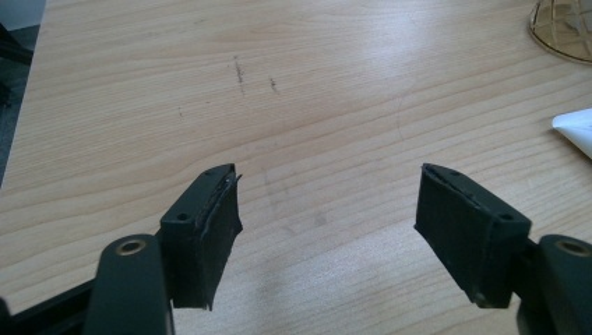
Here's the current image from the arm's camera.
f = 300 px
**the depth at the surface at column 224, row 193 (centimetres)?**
It's roughly 8.8 cm from the lens.

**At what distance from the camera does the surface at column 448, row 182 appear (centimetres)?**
It's 8.5 cm away.

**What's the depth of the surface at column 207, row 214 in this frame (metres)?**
I'd estimate 0.076 m.

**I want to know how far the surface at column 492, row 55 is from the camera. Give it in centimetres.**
21.0 cm or so.

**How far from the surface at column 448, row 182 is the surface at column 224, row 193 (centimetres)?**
Around 6.4 cm, point to point.

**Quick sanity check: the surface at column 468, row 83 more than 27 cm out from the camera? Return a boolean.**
False

